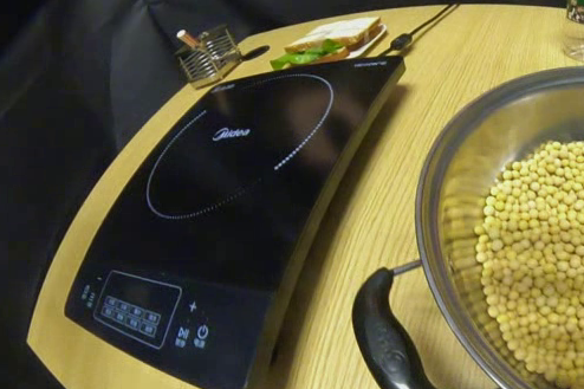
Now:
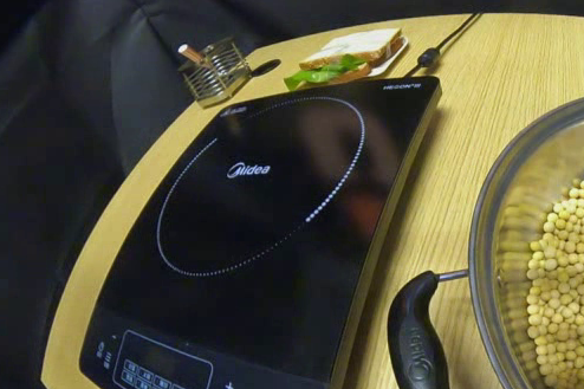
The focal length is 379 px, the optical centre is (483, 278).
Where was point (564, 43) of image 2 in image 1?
[530, 29]
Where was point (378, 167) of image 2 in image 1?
[339, 127]
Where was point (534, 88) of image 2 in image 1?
[494, 68]
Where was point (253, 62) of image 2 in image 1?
[244, 48]
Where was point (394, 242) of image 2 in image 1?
[350, 194]
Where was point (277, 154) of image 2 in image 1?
[256, 120]
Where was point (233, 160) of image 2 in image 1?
[219, 126]
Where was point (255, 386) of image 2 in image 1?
[214, 302]
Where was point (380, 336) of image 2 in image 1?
[329, 271]
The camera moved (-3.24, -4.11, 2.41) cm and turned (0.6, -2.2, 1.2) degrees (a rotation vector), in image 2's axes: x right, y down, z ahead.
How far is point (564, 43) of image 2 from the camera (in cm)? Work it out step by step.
Match in image 1: (530, 29)
Lens distortion: too large to triangulate
Estimated depth ≈ 40.5 cm
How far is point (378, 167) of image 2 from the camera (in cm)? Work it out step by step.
Match in image 1: (339, 127)
Lens distortion: too large to triangulate
Estimated depth ≈ 22.7 cm
